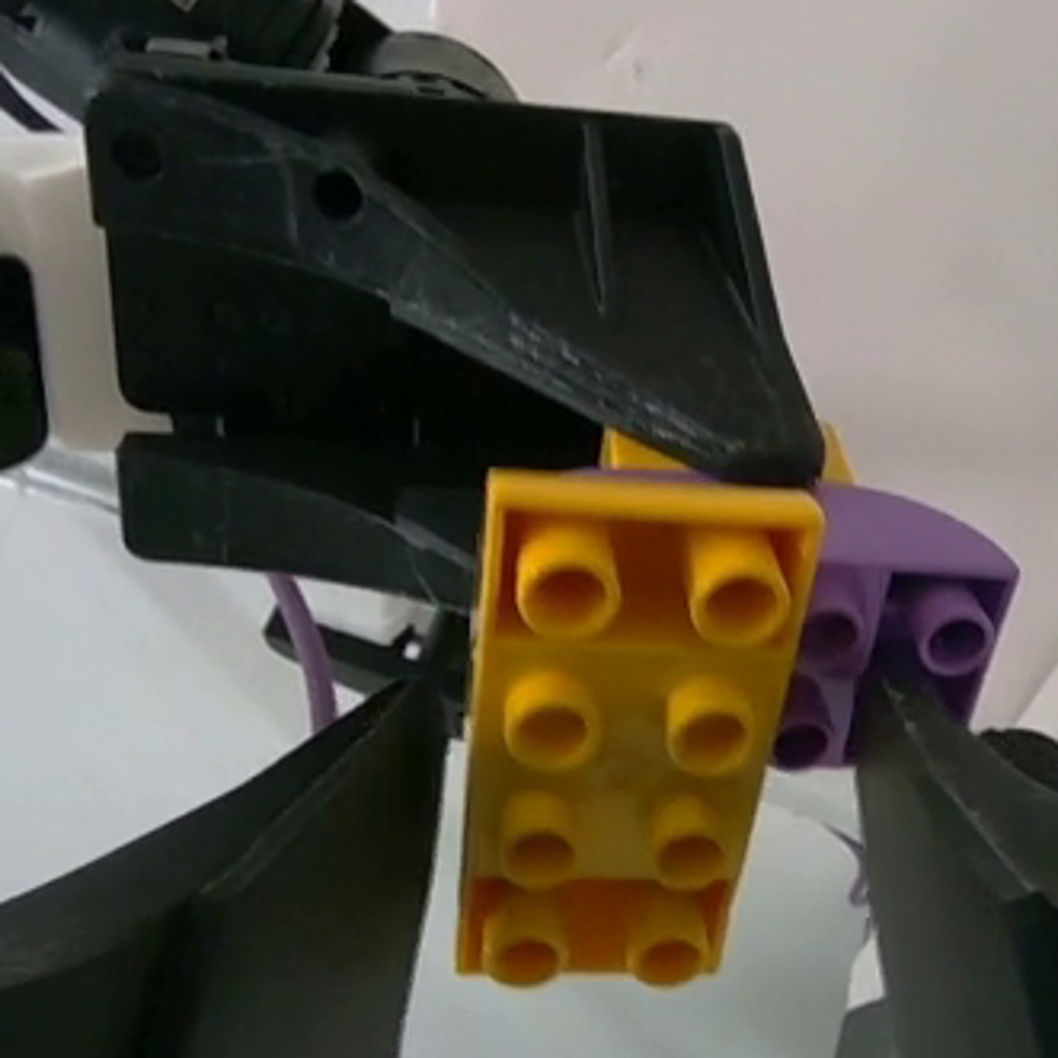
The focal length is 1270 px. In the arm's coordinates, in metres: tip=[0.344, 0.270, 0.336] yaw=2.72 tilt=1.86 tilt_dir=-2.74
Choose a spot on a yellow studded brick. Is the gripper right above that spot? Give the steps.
Yellow studded brick: at (628, 717)
Where the gripper would land: (782, 749)
Offset right in the image: about 0.001 m
Offset up in the image: about -0.016 m (measured in the arm's xy plane; from this camera angle, the point appears above the landing spot)
Image right, in the arm's axes = (cos(yaw), sin(yaw)) = (cos(2.72), sin(2.72)) = (-0.912, 0.409)
Image up, in the arm's axes = (-sin(yaw), cos(yaw)) = (-0.409, -0.912)
Move = offset right * image right + offset up * image up = 0.001 * (-0.912, 0.409) + (-0.016) * (-0.409, -0.912) = (0.006, 0.015) m
Target = tip + move = (0.344, 0.270) + (0.006, 0.015) = (0.350, 0.285) m
Length of the move = sqrt(0.006^2 + 0.015^2) = 0.016 m
Lined up (within 0.02 m)? 0.016 < 0.02, so yes
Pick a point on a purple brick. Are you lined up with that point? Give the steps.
Purple brick: at (896, 621)
Where the gripper would land: (782, 749)
Offset right in the image: about 0.019 m
Offset up in the image: about 0.001 m
Image right, in the arm's axes = (cos(yaw), sin(yaw)) = (cos(2.72), sin(2.72)) = (-0.912, 0.409)
Image up, in the arm's axes = (-sin(yaw), cos(yaw)) = (-0.409, -0.912)
Move = offset right * image right + offset up * image up = 0.019 * (-0.912, 0.409) + 0.001 * (-0.409, -0.912) = (-0.018, 0.007) m
Target = tip + move = (0.344, 0.270) + (-0.018, 0.007) = (0.326, 0.277) m
Length of the move = sqrt((-0.018)^2 + 0.007^2) = 0.019 m
Lined up (within 0.02 m)? 0.019 < 0.02, so yes
